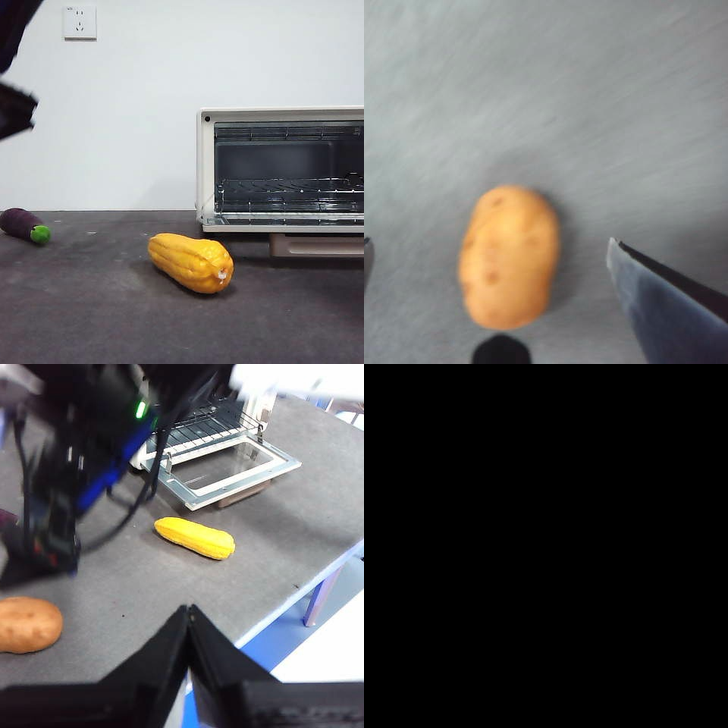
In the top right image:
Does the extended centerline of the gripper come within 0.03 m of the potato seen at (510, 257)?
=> no
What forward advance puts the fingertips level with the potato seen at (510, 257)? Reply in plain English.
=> In the gripper's forward direction, the gap from the tips to the potato seen at (510, 257) measures 5.6 cm.
